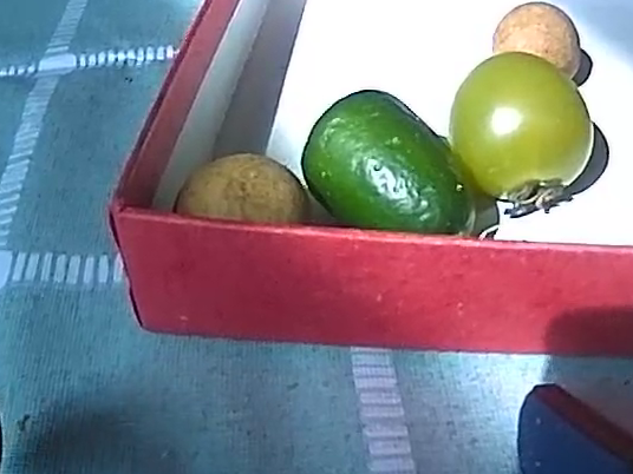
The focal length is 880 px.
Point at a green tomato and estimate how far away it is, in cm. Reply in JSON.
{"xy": [517, 117], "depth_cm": 19.3}
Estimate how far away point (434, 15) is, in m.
0.292
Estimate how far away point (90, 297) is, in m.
0.198
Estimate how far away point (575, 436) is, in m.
0.115
